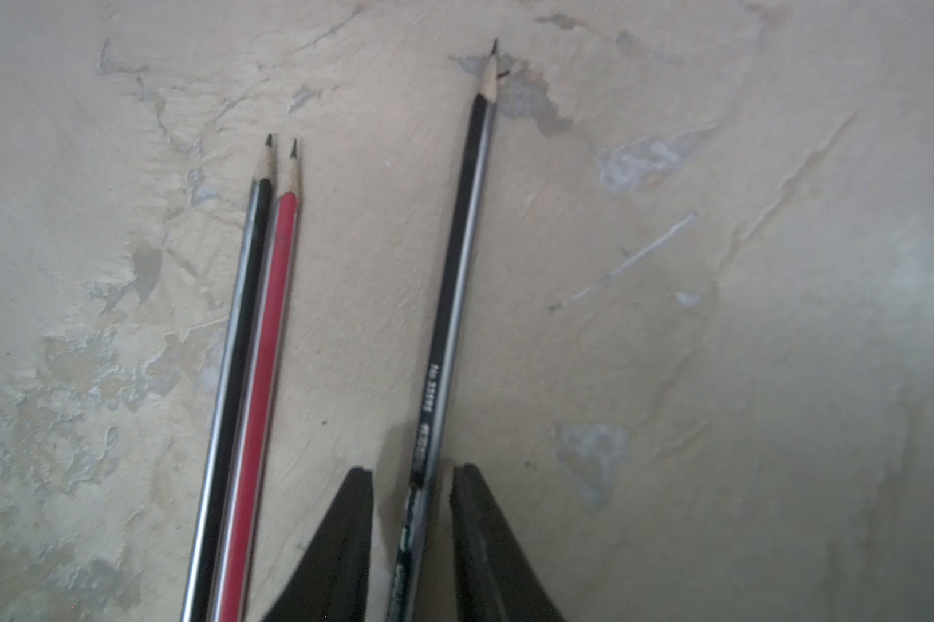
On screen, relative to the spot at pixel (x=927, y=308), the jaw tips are lower.
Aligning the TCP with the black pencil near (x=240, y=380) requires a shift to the left.
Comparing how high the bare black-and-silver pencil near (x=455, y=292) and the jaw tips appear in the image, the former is higher.
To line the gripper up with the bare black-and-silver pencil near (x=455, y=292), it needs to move 1.1 cm right.
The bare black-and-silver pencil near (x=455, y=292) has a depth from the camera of 10.7 cm.
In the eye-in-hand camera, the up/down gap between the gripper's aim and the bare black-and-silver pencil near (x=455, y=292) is 3.6 cm up.
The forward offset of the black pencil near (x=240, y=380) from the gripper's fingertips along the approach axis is 3.0 cm.
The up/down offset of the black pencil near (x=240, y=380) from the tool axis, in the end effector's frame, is 0.8 cm up.
